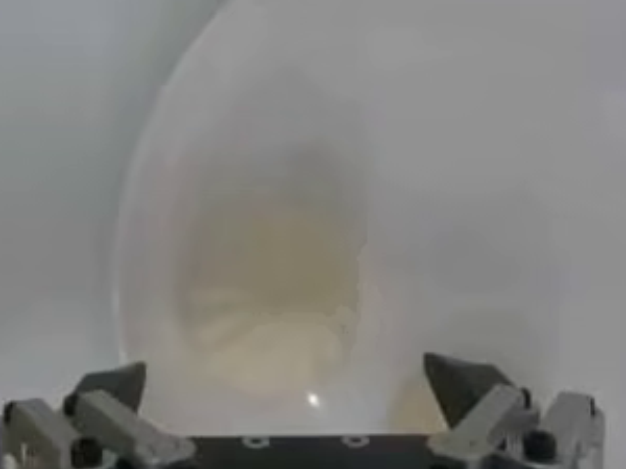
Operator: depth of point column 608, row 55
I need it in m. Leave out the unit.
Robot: 0.329
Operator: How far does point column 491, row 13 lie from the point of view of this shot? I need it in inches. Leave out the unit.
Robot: 12.4
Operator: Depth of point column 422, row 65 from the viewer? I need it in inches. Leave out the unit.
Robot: 12.3
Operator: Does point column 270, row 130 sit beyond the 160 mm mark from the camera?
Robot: Yep
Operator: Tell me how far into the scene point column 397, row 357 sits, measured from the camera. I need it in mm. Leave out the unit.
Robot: 320
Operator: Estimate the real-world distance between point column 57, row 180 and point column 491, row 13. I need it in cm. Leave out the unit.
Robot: 20.6
